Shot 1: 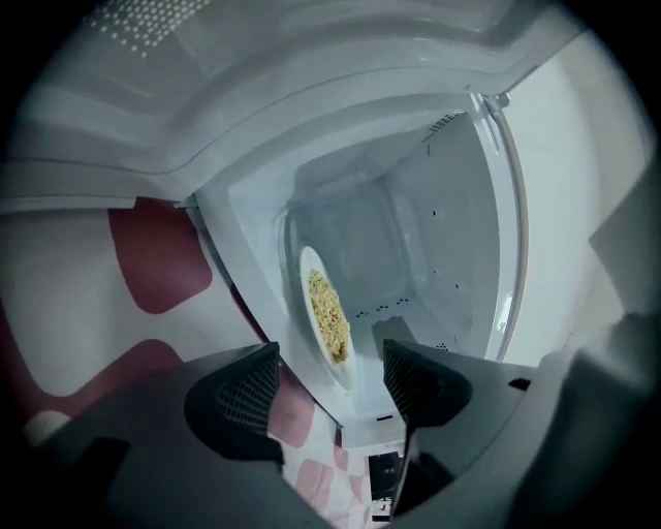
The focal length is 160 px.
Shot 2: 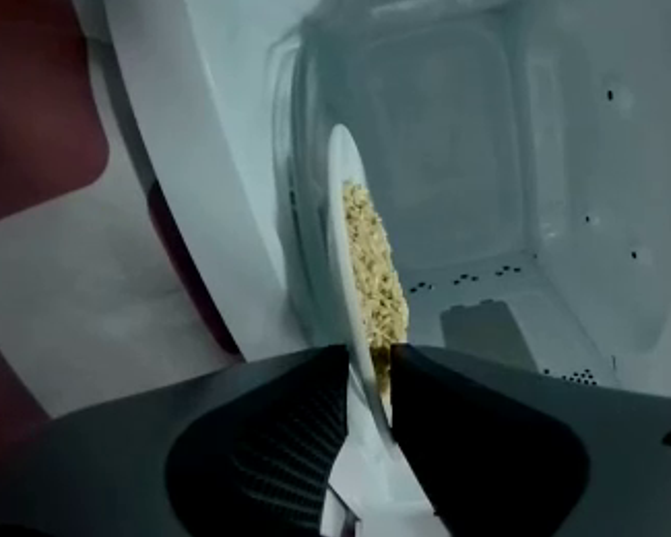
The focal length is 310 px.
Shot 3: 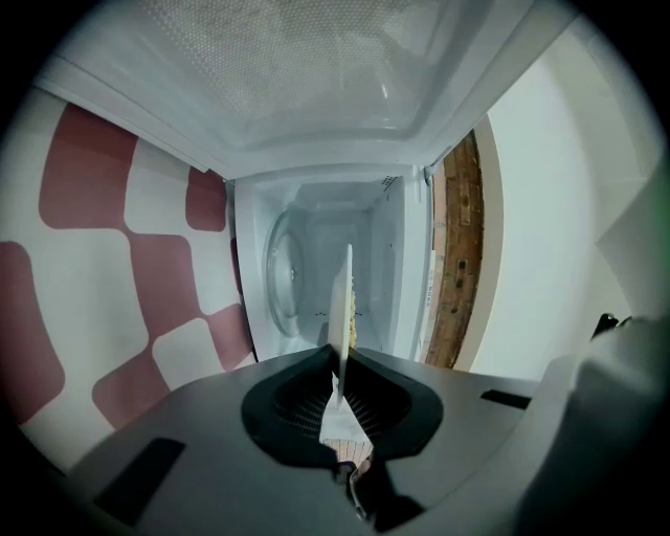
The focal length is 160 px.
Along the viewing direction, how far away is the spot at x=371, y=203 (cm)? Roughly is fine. 32
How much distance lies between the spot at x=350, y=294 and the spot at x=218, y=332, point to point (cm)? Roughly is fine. 18
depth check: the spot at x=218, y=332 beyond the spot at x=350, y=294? Yes.
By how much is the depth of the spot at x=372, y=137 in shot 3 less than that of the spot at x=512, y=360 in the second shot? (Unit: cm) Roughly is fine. 12
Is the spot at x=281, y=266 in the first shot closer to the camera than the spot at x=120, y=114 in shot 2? No.
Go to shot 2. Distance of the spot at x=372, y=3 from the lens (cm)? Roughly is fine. 18
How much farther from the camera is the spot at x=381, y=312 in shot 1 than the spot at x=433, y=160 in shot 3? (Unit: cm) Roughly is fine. 20
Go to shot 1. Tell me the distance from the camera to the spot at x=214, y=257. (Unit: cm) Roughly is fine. 11
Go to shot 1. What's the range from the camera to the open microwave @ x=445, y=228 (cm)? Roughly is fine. 17
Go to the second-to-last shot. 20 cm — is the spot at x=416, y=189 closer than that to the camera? No.
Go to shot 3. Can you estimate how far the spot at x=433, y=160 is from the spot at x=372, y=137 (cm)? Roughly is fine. 7
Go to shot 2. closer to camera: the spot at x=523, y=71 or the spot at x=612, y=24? spot at x=612, y=24
